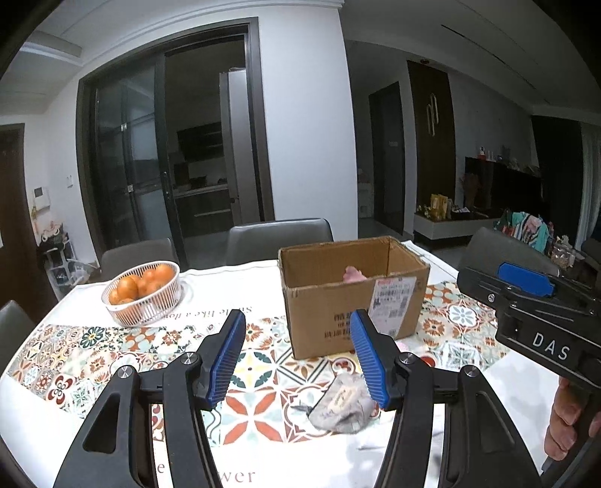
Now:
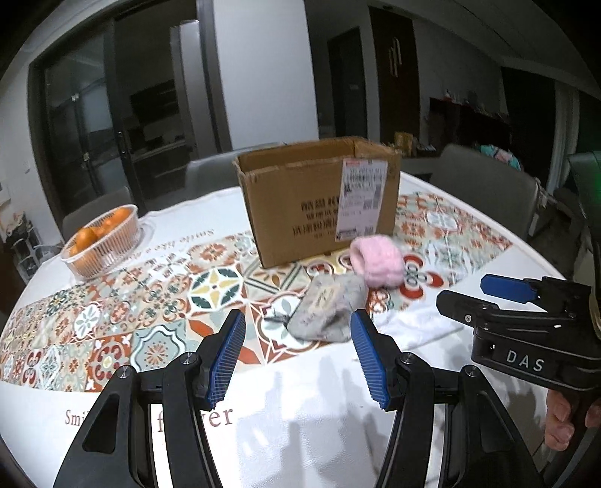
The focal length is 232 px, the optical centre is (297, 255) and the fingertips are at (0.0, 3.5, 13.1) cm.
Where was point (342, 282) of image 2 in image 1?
[359, 386]
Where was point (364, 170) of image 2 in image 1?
[394, 286]
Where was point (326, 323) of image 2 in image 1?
[340, 420]
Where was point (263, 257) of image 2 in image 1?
[295, 350]
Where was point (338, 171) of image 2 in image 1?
[370, 289]
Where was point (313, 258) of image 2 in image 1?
[339, 355]
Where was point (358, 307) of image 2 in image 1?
[368, 412]
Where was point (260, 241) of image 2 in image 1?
[295, 340]
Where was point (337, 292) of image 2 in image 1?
[354, 395]
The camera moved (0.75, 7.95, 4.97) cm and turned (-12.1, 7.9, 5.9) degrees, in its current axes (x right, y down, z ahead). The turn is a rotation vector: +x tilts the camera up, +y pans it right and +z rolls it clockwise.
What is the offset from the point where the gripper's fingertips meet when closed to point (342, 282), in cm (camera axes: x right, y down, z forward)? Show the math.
In image 1: (359, 386)
Lens distortion: too large to triangulate
Depth by eye ≈ 26.8 cm
Right of the camera = (x - centre x) * depth / focal length = (342 - 297) * 26.8 / 232 = 5.2 cm
Down from the camera = (y - centre y) * depth / focal length = (282 - 255) * 26.8 / 232 = 3.1 cm
From the fingertips = (right, down, depth) - fingertips = (5.2, 3.1, 26.8) - (0.0, 3.5, 13.1) = (5.2, -0.4, 13.7) cm
Would closing now pinch that exact spot? no
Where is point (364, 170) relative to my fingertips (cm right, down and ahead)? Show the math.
In image 1: (394, 286)
Lens distortion: too large to triangulate
Depth by eye ≈ 29.1 cm
Right of the camera ≈ 9.1 cm
Down from the camera ≈ -11.6 cm
From the fingertips = (right, down, depth) - fingertips = (9.1, -11.6, 29.1) - (0.0, 3.5, 13.1) = (9.1, -15.1, 16.0) cm
Would closing now pinch that exact spot? no
